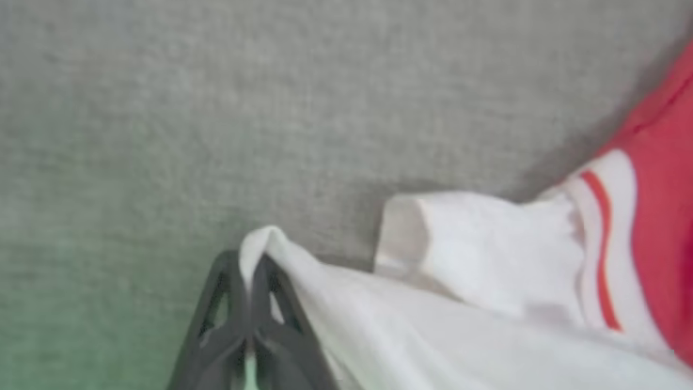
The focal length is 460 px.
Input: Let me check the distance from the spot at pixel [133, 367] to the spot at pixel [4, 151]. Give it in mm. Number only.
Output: 66
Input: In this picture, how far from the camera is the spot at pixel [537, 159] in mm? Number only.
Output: 148
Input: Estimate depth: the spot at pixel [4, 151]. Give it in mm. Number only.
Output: 104
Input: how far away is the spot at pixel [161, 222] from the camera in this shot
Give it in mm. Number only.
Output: 116
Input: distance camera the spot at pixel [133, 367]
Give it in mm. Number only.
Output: 110
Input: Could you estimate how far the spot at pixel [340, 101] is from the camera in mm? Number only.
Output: 132
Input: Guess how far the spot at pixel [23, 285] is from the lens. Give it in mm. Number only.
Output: 104
